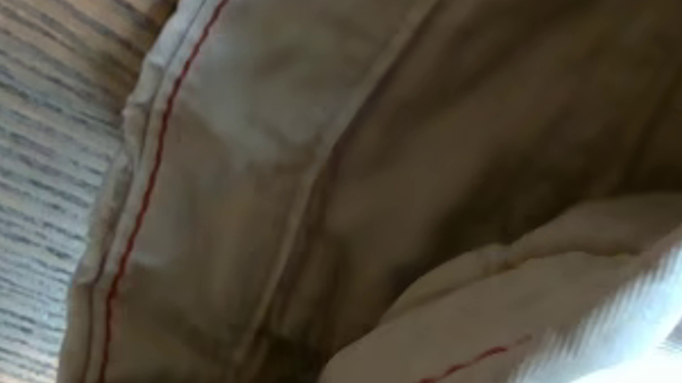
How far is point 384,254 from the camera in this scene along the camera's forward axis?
0.463 feet

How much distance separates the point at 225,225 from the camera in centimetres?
13.3

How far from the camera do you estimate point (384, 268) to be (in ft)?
0.46

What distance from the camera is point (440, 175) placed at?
139 millimetres

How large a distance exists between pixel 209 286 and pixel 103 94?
0.04 metres

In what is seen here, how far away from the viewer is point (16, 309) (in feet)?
0.48

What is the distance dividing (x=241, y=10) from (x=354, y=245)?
4.8 cm

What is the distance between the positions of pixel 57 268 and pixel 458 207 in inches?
3.09

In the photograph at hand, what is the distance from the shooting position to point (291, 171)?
133 millimetres

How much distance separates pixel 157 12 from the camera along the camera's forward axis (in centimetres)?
12.5

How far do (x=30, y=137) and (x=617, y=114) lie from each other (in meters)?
0.11

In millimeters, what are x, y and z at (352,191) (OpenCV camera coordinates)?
(2, 0, 138)

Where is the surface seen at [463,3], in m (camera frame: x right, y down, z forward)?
(0.021, -0.033, 0.129)

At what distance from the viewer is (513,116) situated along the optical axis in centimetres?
13.8

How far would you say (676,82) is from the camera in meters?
0.14

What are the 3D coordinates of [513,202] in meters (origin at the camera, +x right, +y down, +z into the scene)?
(0.033, 0.002, 0.143)
